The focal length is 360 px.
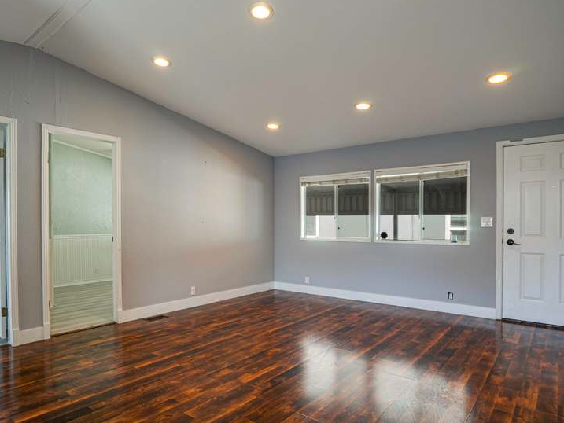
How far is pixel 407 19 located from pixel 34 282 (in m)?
4.11

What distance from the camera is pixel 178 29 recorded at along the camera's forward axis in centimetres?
306

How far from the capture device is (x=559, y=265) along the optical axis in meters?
4.59

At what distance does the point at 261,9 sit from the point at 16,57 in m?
2.56

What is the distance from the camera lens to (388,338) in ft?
12.8

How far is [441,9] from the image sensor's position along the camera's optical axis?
273 cm

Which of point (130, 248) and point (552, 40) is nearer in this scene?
point (552, 40)

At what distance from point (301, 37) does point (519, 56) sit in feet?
5.93

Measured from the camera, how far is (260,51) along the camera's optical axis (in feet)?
10.9

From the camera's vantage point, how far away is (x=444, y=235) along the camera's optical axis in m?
5.24

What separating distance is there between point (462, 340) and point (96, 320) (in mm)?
4173

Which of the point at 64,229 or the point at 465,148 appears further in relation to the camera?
the point at 64,229

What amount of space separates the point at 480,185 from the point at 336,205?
2008mm

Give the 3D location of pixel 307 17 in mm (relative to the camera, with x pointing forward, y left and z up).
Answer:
(2860, -176, 1476)

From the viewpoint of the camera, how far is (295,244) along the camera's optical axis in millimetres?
6524

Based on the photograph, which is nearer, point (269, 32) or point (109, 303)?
point (269, 32)

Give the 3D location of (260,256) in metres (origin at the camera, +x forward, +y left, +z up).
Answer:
(6.43, 0.42, -0.83)

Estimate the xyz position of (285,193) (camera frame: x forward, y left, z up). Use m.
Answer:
(6.70, -0.02, 0.33)

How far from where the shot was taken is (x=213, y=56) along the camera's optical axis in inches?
136

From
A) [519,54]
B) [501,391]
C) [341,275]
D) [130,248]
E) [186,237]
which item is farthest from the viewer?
[341,275]

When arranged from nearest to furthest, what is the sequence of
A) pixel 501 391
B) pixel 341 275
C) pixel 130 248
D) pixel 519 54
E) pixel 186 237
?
pixel 501 391
pixel 519 54
pixel 130 248
pixel 186 237
pixel 341 275

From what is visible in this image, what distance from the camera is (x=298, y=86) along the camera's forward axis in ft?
13.1

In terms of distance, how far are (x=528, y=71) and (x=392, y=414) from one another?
3.17 m
